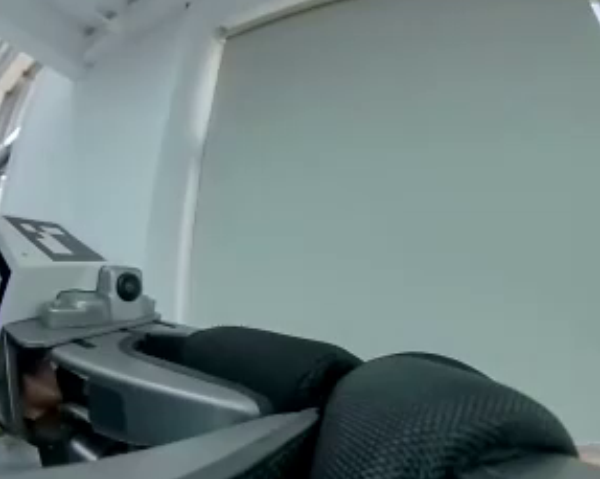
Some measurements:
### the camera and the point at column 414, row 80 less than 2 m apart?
Yep

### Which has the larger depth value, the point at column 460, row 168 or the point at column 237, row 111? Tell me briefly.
The point at column 237, row 111 is further.

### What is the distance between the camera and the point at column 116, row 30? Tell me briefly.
The point at column 116, row 30 sits about 1.76 m away.

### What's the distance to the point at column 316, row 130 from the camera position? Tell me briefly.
Its depth is about 1.25 m.

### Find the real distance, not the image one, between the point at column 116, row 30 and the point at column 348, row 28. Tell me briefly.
It's about 1.55 m.

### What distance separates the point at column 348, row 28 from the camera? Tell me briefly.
Roughly 1.30 m from the viewpoint.

